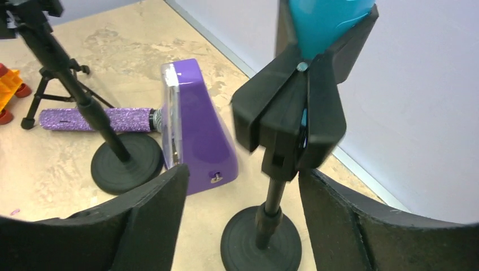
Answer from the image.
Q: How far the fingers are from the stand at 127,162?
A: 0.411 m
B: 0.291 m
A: B: 0.291 m
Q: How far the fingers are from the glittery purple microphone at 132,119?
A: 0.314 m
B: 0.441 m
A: A: 0.314 m
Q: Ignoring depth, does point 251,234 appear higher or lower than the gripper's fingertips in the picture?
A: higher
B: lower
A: B: lower
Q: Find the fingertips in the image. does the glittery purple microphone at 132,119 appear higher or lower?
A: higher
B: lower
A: A: higher
